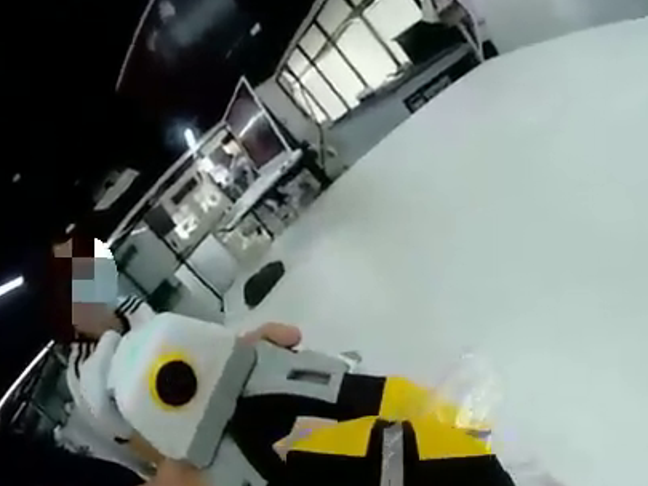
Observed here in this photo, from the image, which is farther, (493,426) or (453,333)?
(453,333)

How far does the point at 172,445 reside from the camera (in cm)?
13.9

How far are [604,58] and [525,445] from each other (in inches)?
26.92

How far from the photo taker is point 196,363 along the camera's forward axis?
0.518ft

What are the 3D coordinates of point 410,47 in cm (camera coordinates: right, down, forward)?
(87.1, -223.1, 325.5)

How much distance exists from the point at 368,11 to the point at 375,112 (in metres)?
2.235

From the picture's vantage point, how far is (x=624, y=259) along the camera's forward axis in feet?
0.498

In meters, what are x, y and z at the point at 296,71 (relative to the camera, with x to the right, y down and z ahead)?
(-0.582, -3.023, 5.412)

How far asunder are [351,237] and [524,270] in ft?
1.037

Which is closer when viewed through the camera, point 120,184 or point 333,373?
point 333,373

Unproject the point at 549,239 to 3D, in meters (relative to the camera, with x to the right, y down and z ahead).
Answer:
(0.173, -0.005, 0.219)

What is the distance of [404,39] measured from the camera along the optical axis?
10.754 feet

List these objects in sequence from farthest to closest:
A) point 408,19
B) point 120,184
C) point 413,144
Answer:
point 120,184, point 408,19, point 413,144

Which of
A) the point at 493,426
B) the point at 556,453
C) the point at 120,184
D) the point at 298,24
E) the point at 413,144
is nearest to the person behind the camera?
the point at 556,453

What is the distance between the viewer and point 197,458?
0.481 ft

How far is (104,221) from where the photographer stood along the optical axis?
199.58 inches

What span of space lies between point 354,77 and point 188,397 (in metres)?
5.266

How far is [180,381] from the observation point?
15.0 centimetres

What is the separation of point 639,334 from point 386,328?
20.4 centimetres

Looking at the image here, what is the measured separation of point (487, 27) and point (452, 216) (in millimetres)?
2716

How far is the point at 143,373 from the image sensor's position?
0.141 meters

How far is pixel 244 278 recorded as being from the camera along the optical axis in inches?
31.76
